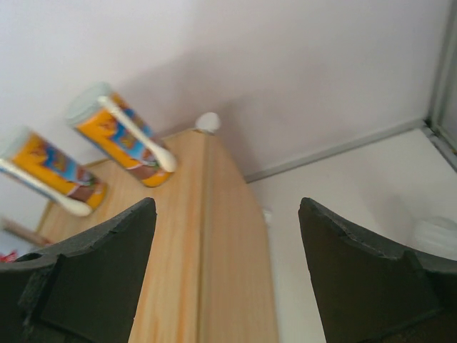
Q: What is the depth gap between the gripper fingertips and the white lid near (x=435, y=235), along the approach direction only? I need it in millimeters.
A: 94mm.
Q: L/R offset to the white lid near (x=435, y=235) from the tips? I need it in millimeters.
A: 297mm right.
